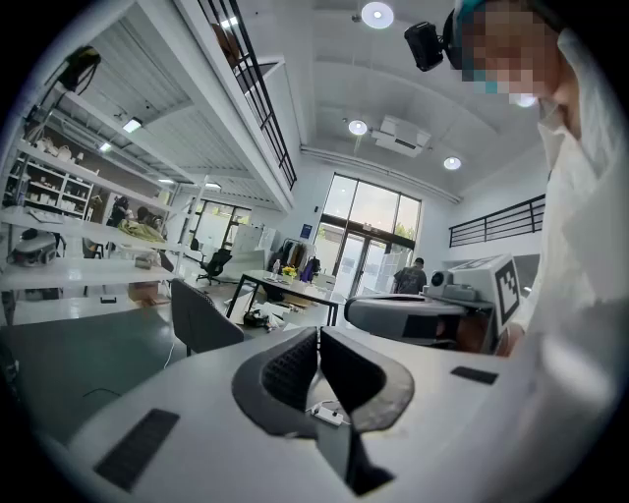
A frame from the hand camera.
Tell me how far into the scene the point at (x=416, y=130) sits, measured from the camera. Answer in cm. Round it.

Around 302 centimetres.

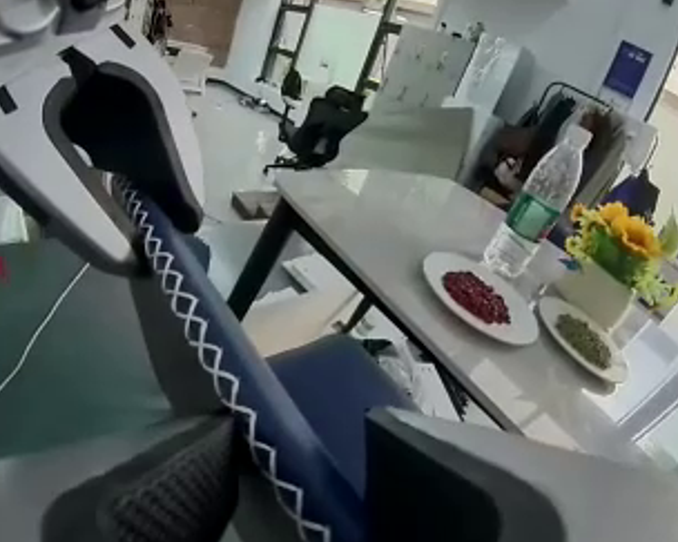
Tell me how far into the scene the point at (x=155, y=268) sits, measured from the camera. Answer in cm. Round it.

Around 13 centimetres.

